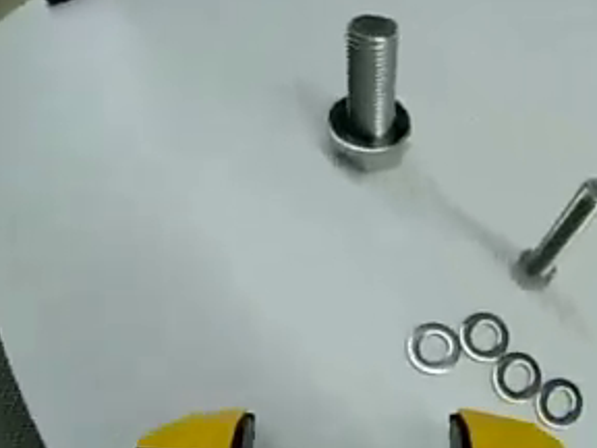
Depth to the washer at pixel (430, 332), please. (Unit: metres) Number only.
0.16
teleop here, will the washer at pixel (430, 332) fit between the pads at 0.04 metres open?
yes
